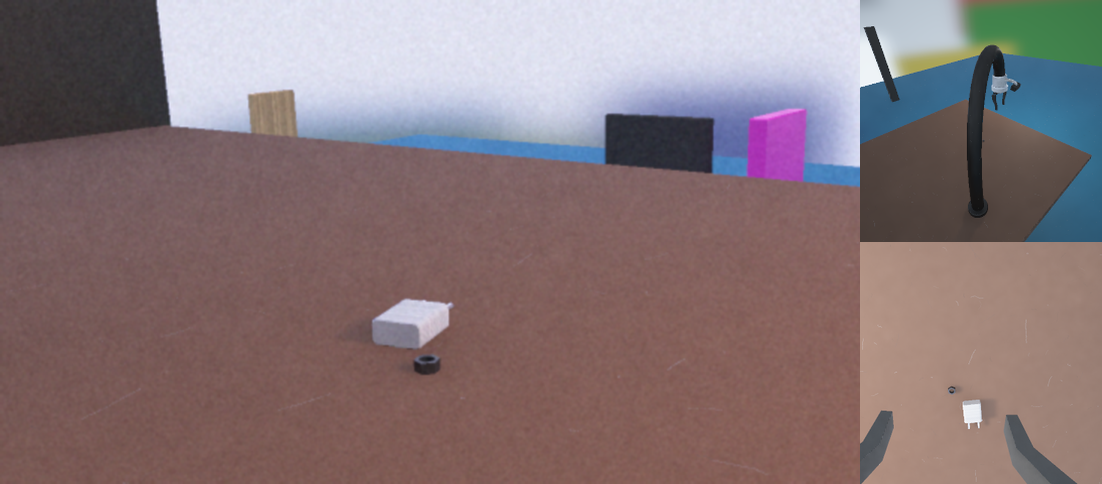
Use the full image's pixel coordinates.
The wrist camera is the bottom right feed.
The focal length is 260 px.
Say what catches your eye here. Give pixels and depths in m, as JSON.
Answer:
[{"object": "plug", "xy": [972, 412], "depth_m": 0.477}, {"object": "nut", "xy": [952, 388], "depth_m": 0.466}]

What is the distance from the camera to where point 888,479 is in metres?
0.561

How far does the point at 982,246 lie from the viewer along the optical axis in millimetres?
382

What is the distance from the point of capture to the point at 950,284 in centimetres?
40.1

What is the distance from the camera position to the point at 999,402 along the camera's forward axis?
1.617 feet

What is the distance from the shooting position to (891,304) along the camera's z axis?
40.6 centimetres

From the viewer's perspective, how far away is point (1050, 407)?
0.507 m
